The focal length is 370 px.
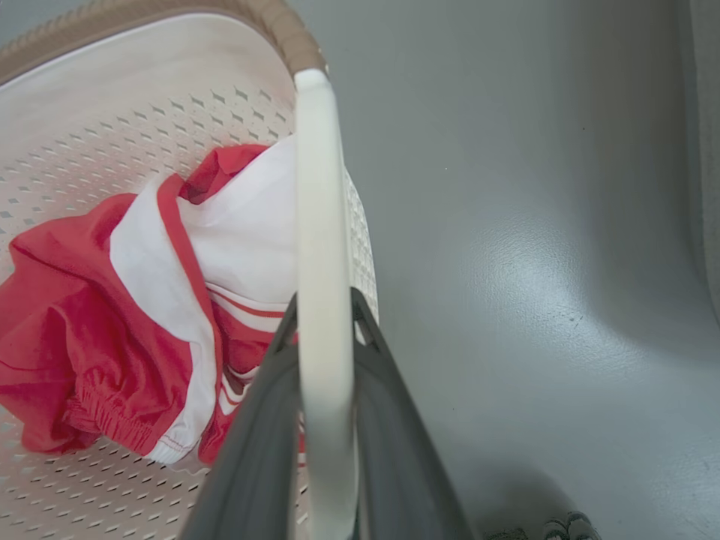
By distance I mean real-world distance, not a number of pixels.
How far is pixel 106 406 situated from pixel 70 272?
7.6 cm

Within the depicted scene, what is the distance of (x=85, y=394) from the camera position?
17.1 centimetres

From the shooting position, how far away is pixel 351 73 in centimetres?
35.1

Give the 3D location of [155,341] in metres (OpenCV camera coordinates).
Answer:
(-0.104, 0.037, 0.175)

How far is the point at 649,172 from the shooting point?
32.1cm

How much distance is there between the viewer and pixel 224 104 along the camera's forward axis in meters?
0.16

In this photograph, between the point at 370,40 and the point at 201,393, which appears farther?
the point at 370,40

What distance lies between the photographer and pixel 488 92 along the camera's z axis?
0.34 meters

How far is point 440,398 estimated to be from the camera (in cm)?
35.6

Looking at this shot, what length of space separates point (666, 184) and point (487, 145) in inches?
5.62

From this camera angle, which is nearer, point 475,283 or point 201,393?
point 201,393

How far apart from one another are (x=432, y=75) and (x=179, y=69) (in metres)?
0.26

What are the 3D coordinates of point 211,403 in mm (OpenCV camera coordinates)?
(-75, 68, 177)

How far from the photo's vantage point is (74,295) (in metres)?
0.17

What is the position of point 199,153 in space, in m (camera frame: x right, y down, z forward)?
(-0.086, -0.064, 0.189)

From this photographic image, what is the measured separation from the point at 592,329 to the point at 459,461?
0.17 metres

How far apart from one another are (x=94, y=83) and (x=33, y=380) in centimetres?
15.6

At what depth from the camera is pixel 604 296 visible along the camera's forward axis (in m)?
0.32

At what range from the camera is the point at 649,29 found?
0.33 meters

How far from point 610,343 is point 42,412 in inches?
15.90

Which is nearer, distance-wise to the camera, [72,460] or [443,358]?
[72,460]
